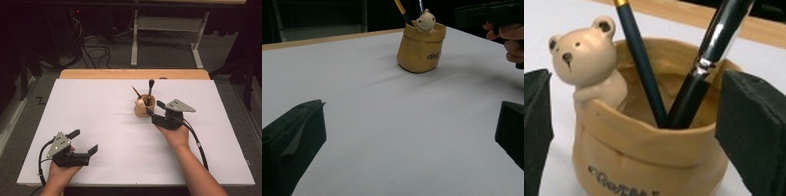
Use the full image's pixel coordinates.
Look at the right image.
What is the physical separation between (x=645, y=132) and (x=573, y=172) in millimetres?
94

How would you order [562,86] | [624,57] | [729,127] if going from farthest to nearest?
1. [562,86]
2. [624,57]
3. [729,127]

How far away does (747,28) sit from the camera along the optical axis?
40.4cm

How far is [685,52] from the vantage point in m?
0.178

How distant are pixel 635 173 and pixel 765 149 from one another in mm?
78

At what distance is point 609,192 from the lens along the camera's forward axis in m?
0.164

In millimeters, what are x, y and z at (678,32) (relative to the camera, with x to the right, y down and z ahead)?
(23, -69, 355)

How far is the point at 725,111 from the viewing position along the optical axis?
0.318 feet

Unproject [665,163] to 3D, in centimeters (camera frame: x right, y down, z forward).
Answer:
(0.4, 2.6, 13.7)

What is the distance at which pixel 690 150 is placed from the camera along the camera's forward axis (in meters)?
0.133

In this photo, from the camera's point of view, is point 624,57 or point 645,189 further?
point 624,57

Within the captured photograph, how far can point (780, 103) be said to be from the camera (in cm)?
8.1

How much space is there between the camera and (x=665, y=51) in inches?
7.12

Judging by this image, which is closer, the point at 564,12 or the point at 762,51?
the point at 762,51

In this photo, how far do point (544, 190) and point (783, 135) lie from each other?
0.158m

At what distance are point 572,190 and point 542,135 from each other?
11.5 centimetres

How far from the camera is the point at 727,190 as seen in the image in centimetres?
20.0

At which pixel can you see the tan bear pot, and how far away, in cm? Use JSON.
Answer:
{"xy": [648, 167], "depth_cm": 14.1}
